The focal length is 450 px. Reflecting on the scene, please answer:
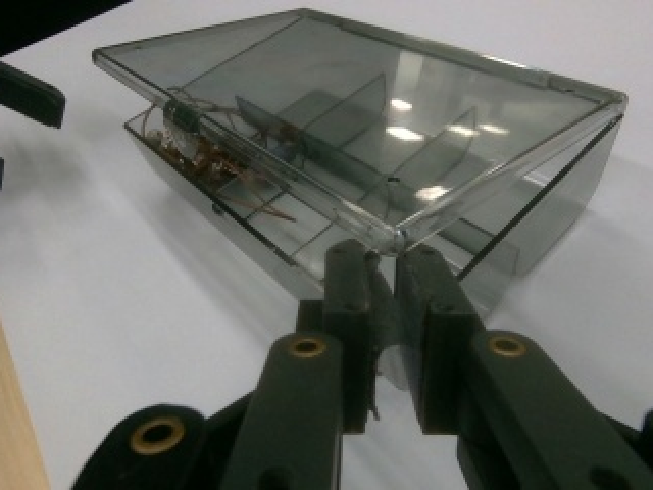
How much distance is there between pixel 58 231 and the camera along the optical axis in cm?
25.4

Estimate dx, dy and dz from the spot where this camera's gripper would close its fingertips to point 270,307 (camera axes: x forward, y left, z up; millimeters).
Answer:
(77, 35, -20)

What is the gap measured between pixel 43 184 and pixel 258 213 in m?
0.161

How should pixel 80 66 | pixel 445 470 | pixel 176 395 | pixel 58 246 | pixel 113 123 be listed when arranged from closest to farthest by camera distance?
pixel 445 470 < pixel 176 395 < pixel 58 246 < pixel 113 123 < pixel 80 66

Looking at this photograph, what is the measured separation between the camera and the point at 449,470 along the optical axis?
0.444 feet

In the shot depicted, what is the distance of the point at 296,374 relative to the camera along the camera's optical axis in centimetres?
6.3

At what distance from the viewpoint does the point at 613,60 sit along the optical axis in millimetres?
249

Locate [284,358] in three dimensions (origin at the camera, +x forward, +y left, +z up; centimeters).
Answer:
(6.7, 0.6, -1.7)

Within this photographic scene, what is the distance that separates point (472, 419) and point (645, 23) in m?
0.309

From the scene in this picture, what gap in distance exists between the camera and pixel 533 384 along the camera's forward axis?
0.059 m

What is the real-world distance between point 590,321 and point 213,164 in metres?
0.178

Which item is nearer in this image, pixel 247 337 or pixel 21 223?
pixel 247 337

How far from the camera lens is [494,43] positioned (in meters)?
0.285

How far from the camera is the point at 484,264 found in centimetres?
12.3

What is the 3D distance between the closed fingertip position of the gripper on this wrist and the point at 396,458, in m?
0.069

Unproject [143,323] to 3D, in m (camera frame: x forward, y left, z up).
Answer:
(0.199, 0.081, -0.035)

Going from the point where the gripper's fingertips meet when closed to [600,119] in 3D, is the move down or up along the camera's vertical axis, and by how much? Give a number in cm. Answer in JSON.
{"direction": "up", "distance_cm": 5.0}

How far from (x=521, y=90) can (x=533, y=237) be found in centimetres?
6.4

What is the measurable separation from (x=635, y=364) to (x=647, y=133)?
0.123 m

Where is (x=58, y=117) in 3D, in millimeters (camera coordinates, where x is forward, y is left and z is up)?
(278, 167, 79)

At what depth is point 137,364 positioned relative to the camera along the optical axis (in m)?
0.185

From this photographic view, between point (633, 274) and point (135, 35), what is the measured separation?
0.440 meters

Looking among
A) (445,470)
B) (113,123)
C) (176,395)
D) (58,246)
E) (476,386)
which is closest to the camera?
(476,386)

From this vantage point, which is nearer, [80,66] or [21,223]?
[21,223]

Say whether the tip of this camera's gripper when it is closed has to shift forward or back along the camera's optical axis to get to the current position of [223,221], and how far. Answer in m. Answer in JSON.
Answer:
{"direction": "forward", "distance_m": 0.065}

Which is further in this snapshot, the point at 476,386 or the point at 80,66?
the point at 80,66

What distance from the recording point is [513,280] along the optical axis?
16.8 cm
